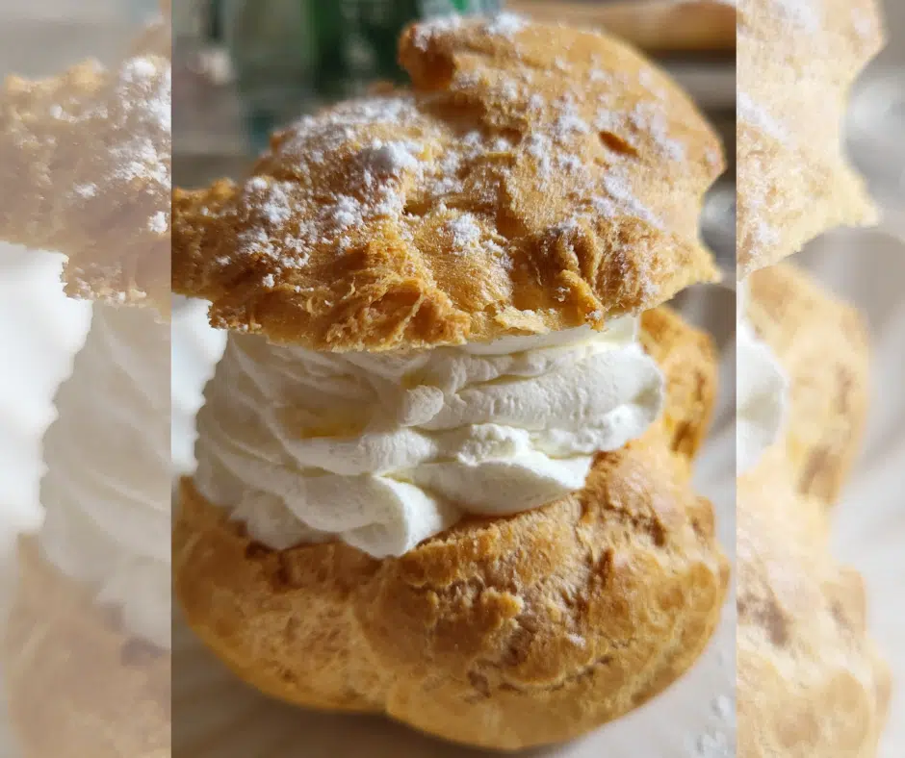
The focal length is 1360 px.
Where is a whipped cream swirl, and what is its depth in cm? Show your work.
Pixel: (415, 430)
Edge pixels: (199, 461), (661, 395)
Span in pixels = sqrt((661 - 199)^2 + (461 - 395)^2) = 467 px
Actual span: about 6.8 cm
Distance from the camera = focal length * actual span / span in pixels = 1360 * 6.8 / 467 = 19.8 cm
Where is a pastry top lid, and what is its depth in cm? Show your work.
Pixel: (461, 199)
Edge pixels: (172, 265), (715, 138)
Span in pixels = sqrt((715 - 172)^2 + (265 - 138)^2) = 558 px
Actual span: about 7.7 cm
Distance from the camera = focal length * actual span / span in pixels = 1360 * 7.7 / 558 = 18.8 cm
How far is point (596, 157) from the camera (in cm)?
19.3
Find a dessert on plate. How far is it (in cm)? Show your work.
Pixel: (456, 395)
Edge pixels: (422, 724), (503, 14)
Span in pixels = sqrt((503 - 422)^2 + (724 - 14)^2) = 715 px
Actual span: about 10.2 cm
Distance from the camera = focal length * actual span / span in pixels = 1360 * 10.2 / 715 = 19.4 cm
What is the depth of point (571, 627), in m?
0.187
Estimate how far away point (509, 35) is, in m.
0.213
